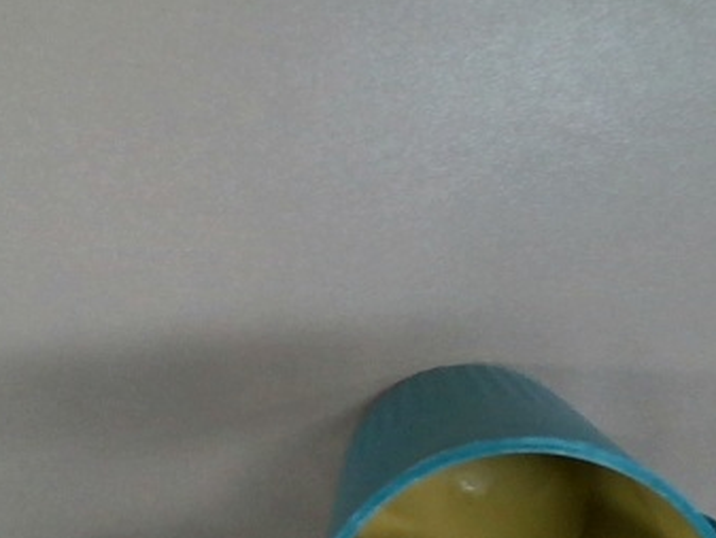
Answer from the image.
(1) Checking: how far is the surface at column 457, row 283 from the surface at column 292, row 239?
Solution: Around 4.8 cm.
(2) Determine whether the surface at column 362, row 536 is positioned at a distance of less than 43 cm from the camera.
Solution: Yes.
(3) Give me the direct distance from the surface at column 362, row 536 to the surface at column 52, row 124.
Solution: Around 14.6 cm.
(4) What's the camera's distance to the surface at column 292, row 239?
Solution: Around 23.4 cm.
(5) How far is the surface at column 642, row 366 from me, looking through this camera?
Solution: Around 23.3 cm.
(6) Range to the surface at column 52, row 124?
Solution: Around 23.4 cm.
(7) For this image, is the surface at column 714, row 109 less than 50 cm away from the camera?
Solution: Yes.
